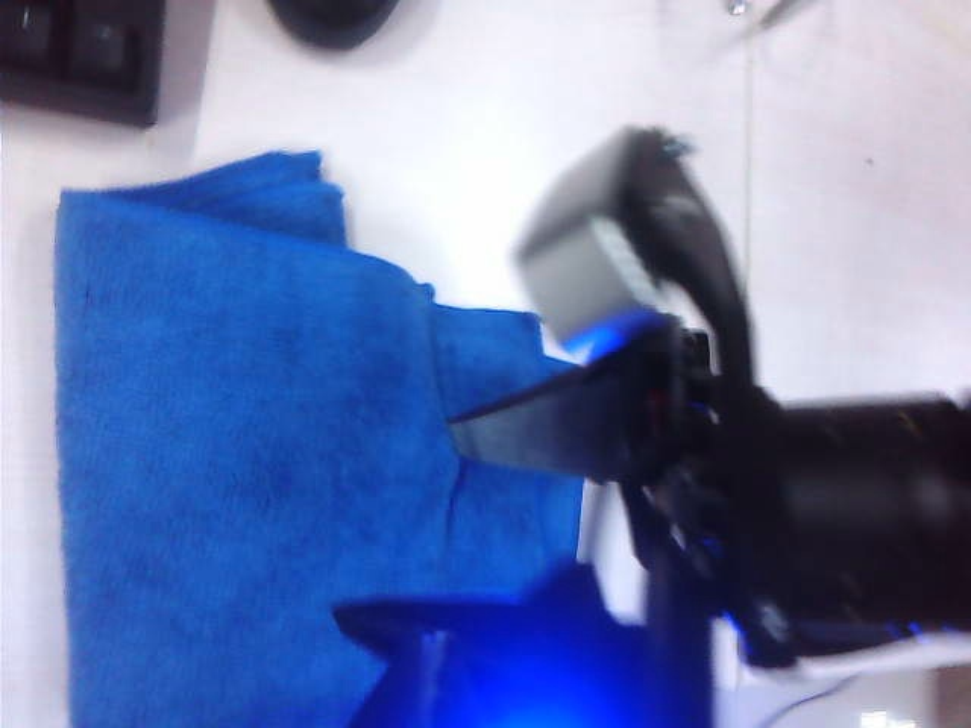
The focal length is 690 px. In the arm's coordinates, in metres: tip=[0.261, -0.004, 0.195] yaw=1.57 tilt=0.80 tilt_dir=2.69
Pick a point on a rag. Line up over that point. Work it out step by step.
Rag: pixel (245, 457)
Going straight down, the gripper lands at: (281, 557)
Offset right in the image ~ -0.014 m
Offset up in the image ~ 0.031 m
Image right, in the arm's axes = (cos(yaw), sin(yaw)) = (cos(1.57), sin(1.57)) = (0.001, 1.000)
Image up, in the arm's axes = (-sin(yaw), cos(yaw)) = (-1.000, 0.001)
Move = offset right * image right + offset up * image up = -0.014 * (0.001, 1.000) + 0.031 * (-1.000, 0.001) = (-0.031, -0.014) m
Target = tip + move = (0.261, -0.004) + (-0.031, -0.014) = (0.230, -0.018) m
Distance to move = sqrt((-0.031)**2 + (-0.014)**2) = 0.034 m
Lined up already (within 0.02 m)? 0.034 >= 0.02, so no
